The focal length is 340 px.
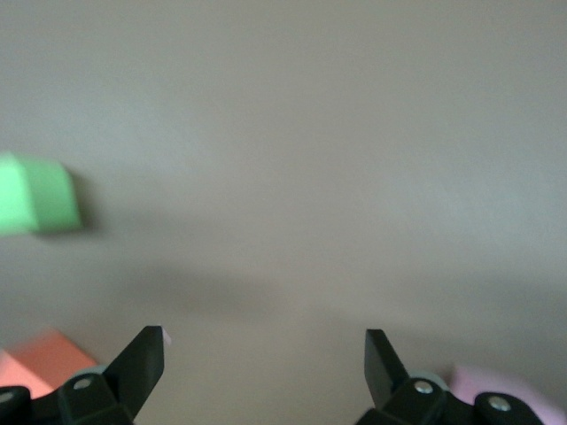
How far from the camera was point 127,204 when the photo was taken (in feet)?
1.168

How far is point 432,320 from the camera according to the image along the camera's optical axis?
340 mm

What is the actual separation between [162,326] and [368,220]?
9.39 inches

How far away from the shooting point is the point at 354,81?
338 millimetres

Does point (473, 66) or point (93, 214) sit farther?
point (93, 214)

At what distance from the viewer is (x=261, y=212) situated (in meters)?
0.348

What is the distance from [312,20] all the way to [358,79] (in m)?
0.074

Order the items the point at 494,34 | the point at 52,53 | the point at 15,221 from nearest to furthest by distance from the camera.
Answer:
the point at 15,221 → the point at 494,34 → the point at 52,53

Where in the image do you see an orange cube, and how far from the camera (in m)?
(44, 359), 0.329 m

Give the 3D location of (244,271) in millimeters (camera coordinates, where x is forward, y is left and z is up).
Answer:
(351, 43, -56)

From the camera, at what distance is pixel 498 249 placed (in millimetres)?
334

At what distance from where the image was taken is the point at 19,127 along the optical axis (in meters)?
0.361

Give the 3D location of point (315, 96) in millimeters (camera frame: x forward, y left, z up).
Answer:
(341, -29, 119)

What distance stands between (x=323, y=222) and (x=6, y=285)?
13.63 inches

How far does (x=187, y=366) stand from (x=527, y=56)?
0.458m

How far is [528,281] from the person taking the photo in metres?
0.333

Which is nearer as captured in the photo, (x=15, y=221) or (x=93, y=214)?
(x=15, y=221)

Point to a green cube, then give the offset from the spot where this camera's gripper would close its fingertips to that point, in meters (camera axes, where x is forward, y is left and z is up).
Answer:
(35,194), offset (0.143, 0.216, 0.082)

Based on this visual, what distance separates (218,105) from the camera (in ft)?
1.139

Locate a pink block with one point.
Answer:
[496, 390]
